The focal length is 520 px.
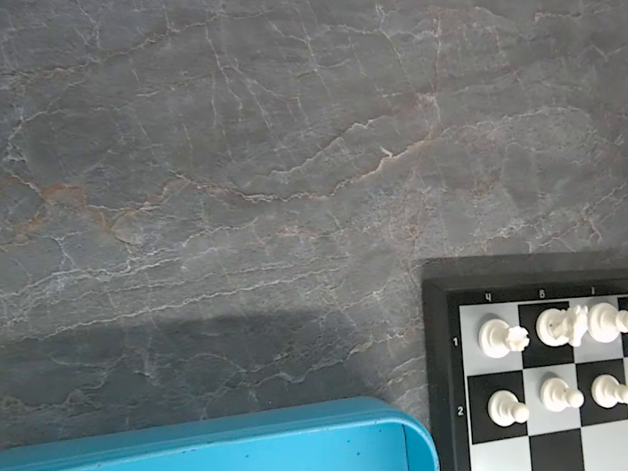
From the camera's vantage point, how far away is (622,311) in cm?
24.7

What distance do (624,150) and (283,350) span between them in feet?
0.77

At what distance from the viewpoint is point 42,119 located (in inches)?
10.36

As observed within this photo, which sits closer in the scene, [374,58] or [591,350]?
[591,350]

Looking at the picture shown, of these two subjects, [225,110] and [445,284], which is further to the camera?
[225,110]

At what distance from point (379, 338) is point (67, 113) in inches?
6.70

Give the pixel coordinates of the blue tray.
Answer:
[148, 444]

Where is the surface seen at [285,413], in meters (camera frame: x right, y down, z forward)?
(-0.010, 0.074, 0.233)

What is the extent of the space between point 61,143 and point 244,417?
139 mm

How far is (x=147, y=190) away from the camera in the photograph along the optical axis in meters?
0.26

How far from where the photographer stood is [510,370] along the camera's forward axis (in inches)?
9.62

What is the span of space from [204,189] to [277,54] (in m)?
0.07

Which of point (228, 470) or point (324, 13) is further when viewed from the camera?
point (324, 13)

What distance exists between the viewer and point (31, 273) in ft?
0.83

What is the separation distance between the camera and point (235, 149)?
0.27 m

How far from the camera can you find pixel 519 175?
281 mm

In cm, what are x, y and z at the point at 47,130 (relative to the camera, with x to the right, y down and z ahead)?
(-11.1, -4.2, 26.3)

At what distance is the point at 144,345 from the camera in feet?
0.82
